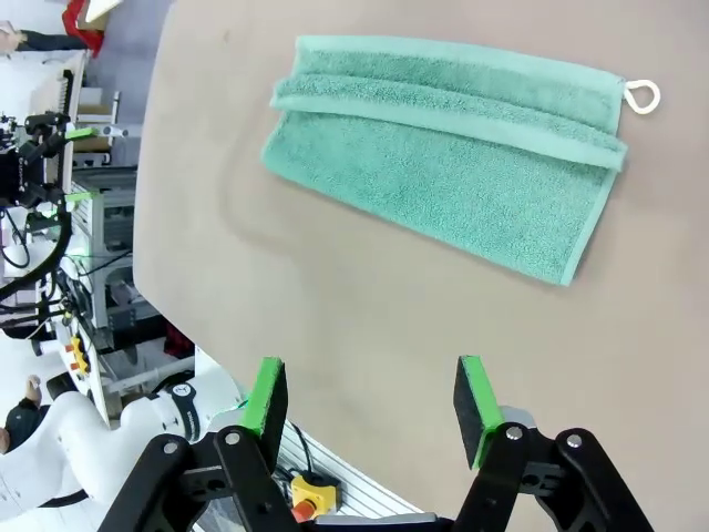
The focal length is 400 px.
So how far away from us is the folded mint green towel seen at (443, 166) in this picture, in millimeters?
Estimated at 335 mm.
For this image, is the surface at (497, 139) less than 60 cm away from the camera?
Yep
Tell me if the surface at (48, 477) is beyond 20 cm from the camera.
Yep
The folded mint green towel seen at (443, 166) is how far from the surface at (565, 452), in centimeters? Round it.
Somewhere around 28 cm.
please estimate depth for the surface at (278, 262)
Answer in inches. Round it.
Close to 19 in.
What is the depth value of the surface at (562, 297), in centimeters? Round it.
Maybe 29 cm.
